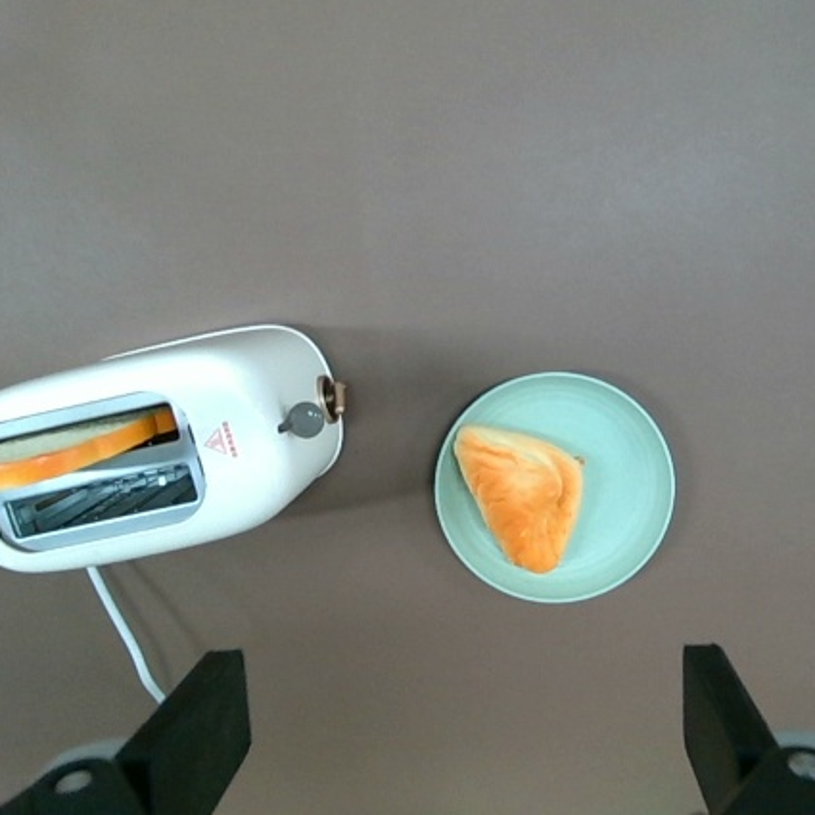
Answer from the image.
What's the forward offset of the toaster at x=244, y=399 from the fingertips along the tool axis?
around 31.6 cm
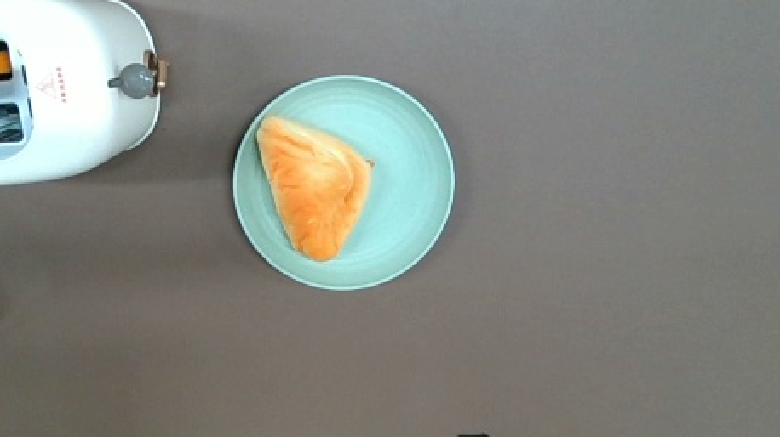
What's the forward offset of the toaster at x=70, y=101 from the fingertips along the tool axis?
around 29.7 cm
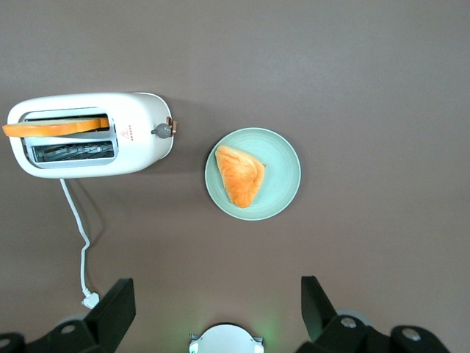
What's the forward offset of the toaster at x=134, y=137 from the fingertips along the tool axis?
around 29.4 cm
